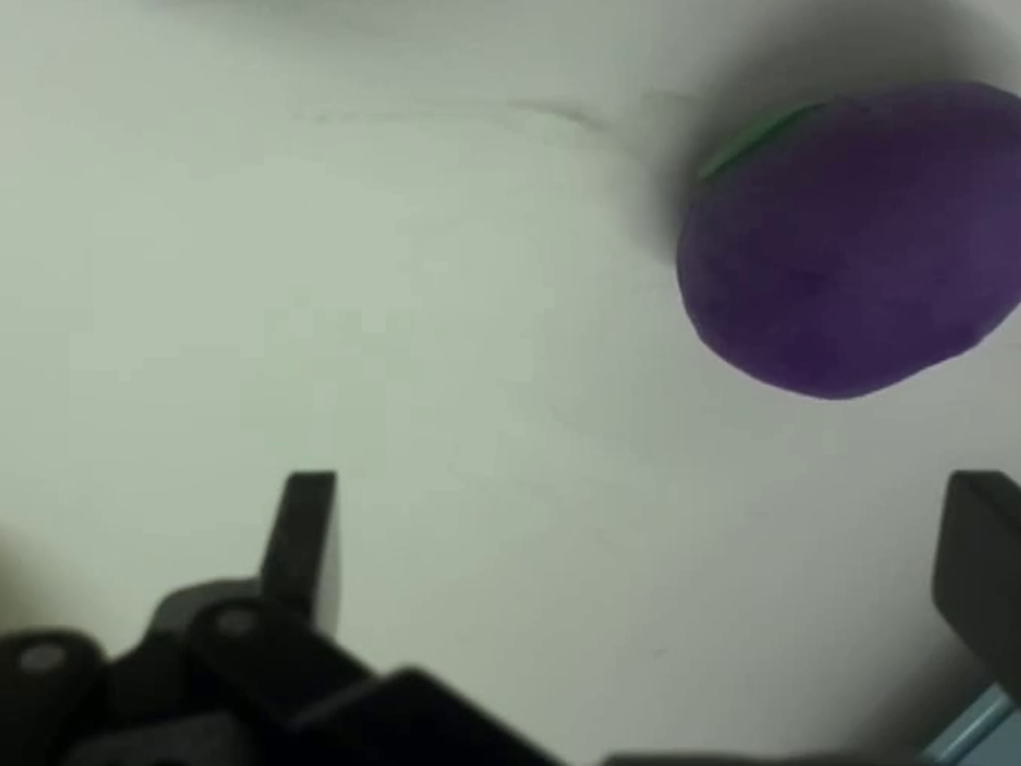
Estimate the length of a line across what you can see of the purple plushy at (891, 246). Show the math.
Physical span ≈ 6.2 cm
Edges: (828, 103), (943, 361)
Span in pixels = √((943 - 828)² + (361 - 103)²) = 282 px
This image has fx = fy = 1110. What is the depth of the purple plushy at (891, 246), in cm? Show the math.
Depth = focal length × physical span / span in pixels = 1110 × 6.2 / 282 = 24.4 cm
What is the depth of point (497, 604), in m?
0.338
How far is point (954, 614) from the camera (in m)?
0.155
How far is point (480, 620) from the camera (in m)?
0.341
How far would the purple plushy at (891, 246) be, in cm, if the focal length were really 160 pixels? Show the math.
Depth = focal length × physical span / span in pixels = 160 × 6.2 / 282 = 3.5 cm
